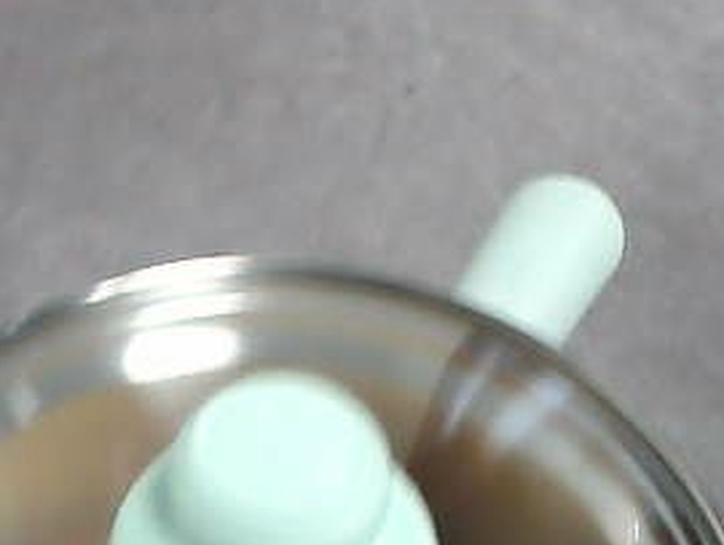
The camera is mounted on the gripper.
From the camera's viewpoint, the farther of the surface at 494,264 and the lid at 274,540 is the surface at 494,264.
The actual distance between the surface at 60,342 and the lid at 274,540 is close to 8 cm.
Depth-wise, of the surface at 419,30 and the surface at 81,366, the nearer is the surface at 81,366.
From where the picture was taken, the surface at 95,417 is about 23 cm away.
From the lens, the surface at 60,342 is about 22 cm away.
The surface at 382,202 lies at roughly 48 cm from the camera.
